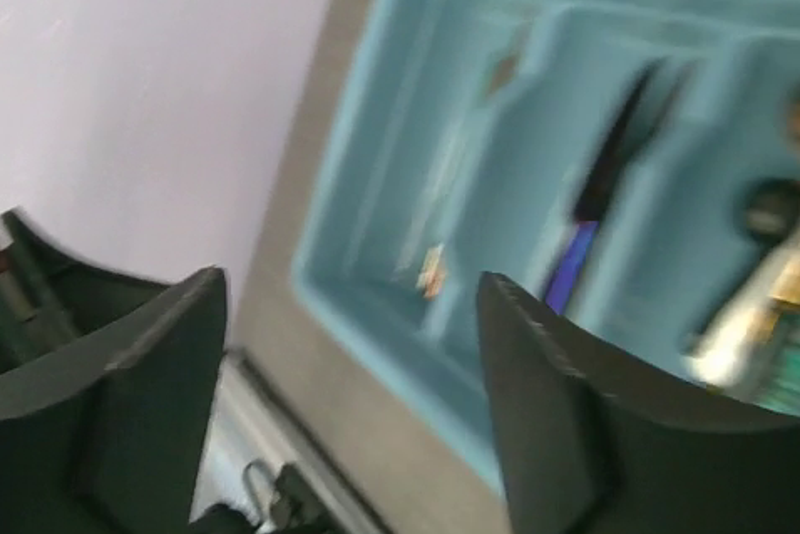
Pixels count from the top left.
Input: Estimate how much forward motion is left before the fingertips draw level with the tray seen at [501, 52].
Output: around 33.3 centimeters
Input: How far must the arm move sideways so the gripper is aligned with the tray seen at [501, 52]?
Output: right by 10.9 centimeters
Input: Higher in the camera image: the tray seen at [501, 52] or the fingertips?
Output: the tray seen at [501, 52]
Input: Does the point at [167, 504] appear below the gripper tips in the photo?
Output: yes
